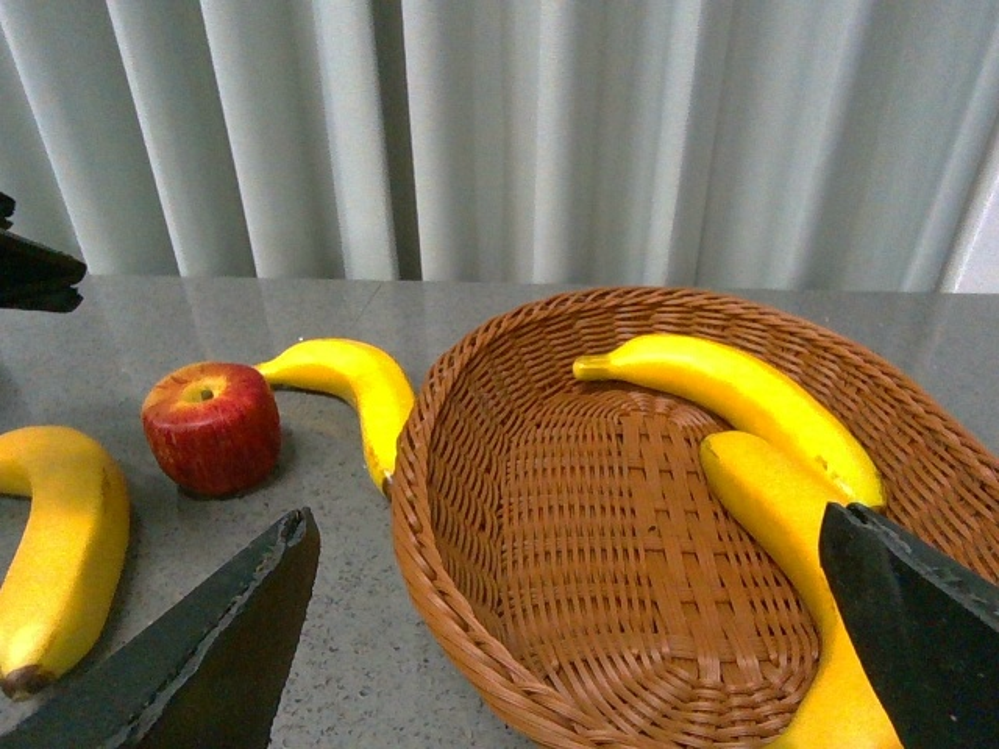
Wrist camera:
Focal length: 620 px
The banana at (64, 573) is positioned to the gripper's left.
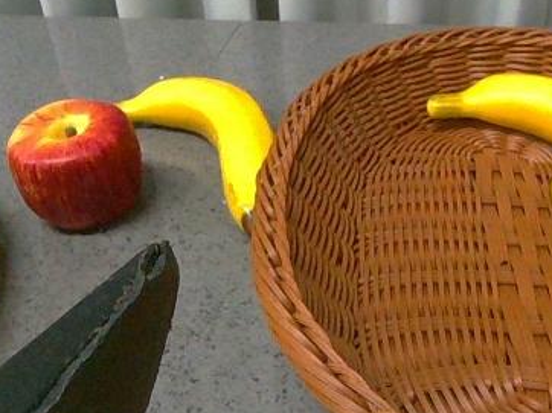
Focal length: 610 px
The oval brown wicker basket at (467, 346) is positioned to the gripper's right.
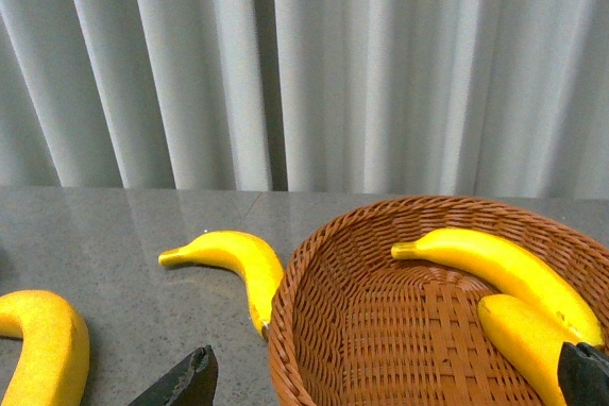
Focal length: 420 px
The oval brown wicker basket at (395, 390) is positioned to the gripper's right.
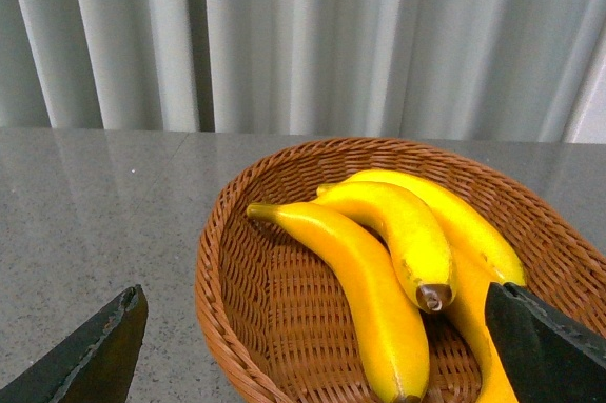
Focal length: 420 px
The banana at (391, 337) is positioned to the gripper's right.
